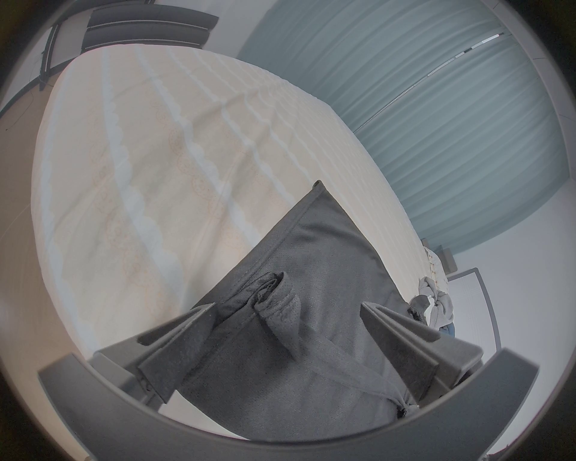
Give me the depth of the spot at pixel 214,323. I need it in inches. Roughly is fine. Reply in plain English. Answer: Estimated at 3 in.
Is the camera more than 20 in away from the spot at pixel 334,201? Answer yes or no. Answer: No.
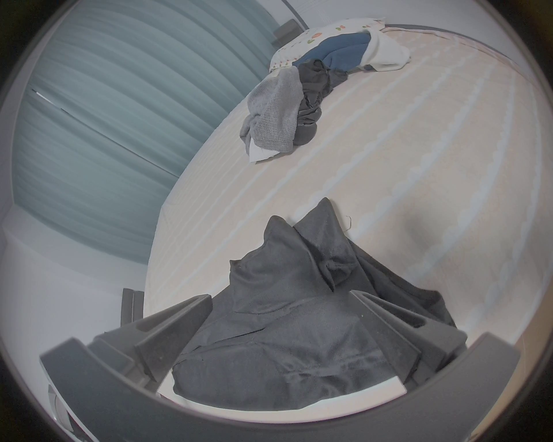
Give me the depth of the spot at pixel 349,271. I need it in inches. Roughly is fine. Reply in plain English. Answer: Estimated at 6 in.
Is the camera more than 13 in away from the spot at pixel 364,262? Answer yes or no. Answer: No.
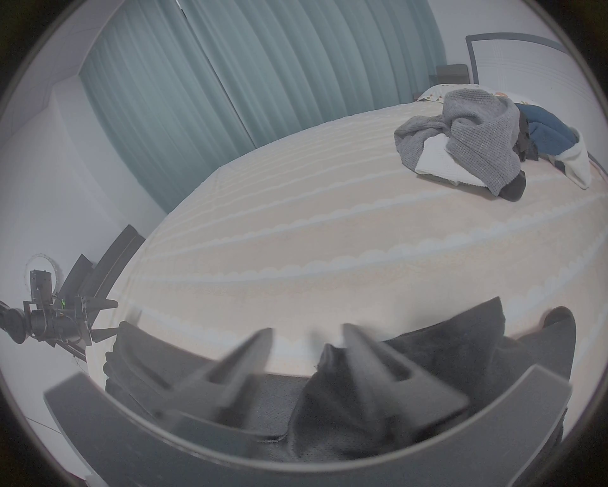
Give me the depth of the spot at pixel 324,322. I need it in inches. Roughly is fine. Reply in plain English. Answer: Estimated at 5 in.
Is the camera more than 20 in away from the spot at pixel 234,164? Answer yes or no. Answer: Yes.
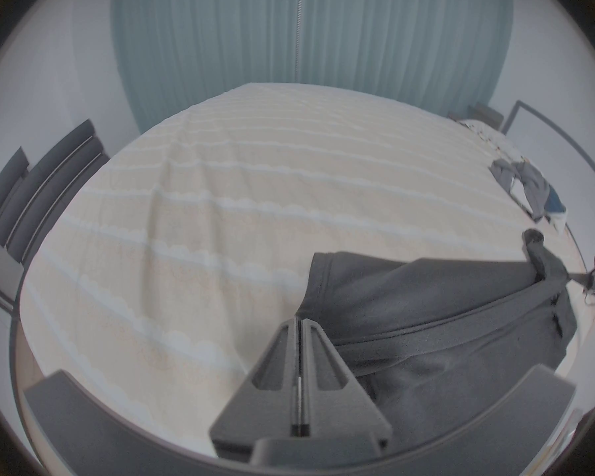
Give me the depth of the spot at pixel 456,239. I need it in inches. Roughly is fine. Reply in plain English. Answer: Estimated at 7 in.
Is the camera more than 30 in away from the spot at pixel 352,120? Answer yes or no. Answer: No.
